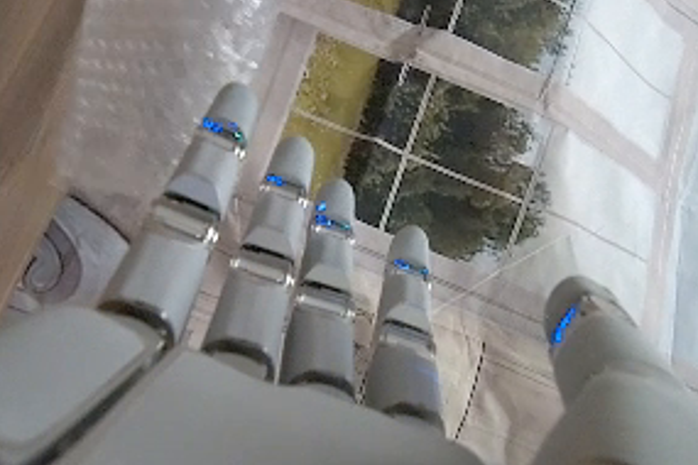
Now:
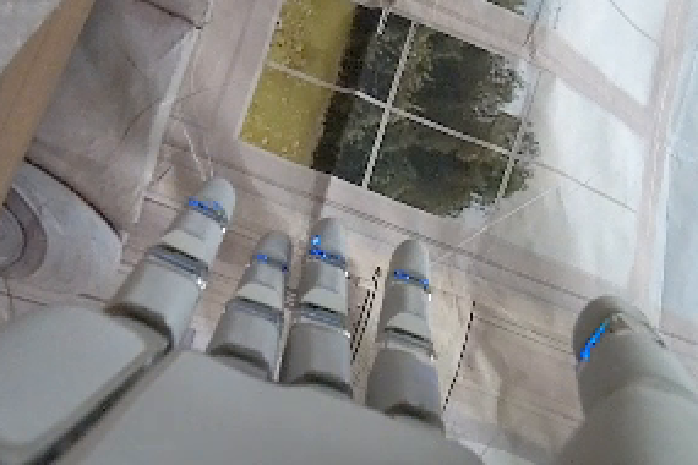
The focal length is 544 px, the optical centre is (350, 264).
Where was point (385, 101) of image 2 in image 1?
[403, 148]
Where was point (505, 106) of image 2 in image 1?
[518, 156]
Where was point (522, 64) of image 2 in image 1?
[536, 118]
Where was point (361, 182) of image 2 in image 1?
[378, 224]
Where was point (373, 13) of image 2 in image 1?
[394, 66]
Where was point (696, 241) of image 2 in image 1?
out of view
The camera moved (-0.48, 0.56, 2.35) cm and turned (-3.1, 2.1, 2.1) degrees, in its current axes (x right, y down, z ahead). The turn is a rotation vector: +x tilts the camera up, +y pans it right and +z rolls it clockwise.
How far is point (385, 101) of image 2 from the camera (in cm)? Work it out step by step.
In image 1: (403, 148)
Lens distortion: small, but non-square pixels can throw off triangulation
Estimated depth ~ 53.1 cm
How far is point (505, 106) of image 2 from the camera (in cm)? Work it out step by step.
In image 1: (518, 156)
Lens distortion: small, but non-square pixels can throw off triangulation
Estimated depth ~ 53.7 cm
